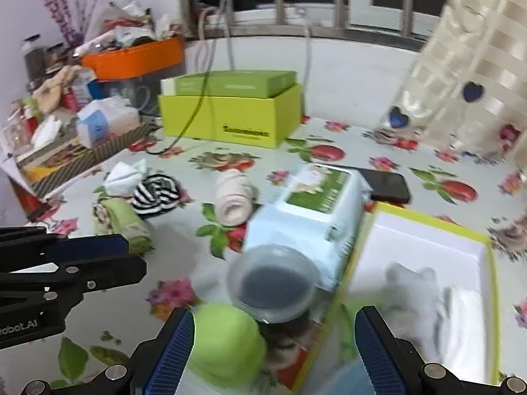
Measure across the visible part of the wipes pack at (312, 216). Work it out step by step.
Actual size ≈ 8.9 cm
Edge pixels: (275, 198), (355, 238)
Size in pixels = √((355 − 275)² + (238 − 198)²) = 89 px
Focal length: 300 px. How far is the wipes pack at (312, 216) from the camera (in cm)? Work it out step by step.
Depth = focal length × actual size ÷ size in pixels = 300 × 8.9 ÷ 89 = 30.0 cm
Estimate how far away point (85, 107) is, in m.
0.559
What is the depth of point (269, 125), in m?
0.504
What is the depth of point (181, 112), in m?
0.552
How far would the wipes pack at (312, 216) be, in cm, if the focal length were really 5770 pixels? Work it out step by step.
Depth = focal length × actual size ÷ size in pixels = 5770 × 8.9 ÷ 89 = 577.0 cm
